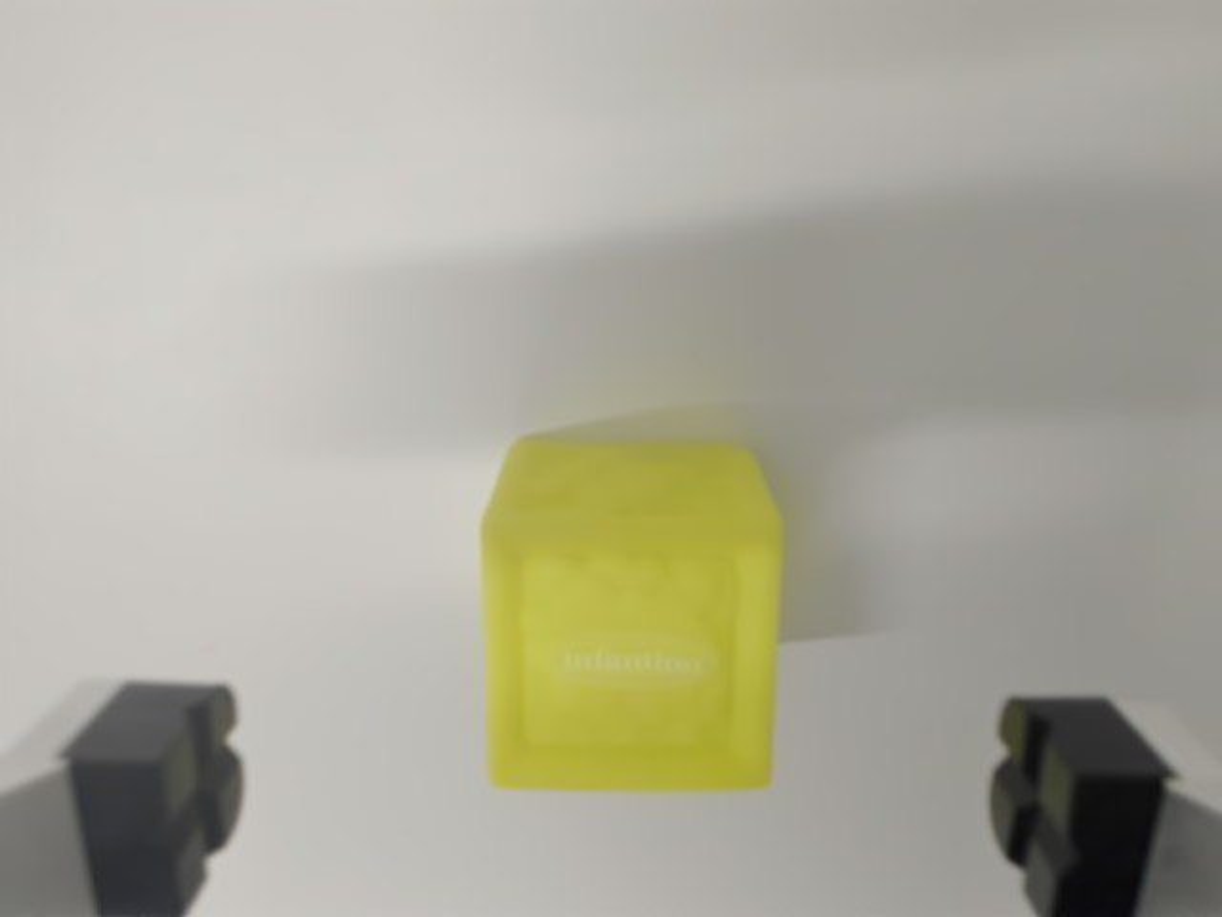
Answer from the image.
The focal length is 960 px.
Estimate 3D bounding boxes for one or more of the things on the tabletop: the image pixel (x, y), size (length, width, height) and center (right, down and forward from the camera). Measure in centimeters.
yellow toy block: [632, 589], [5.5, 5.2, 5.2], [0.5, 2.8, 20.1] cm

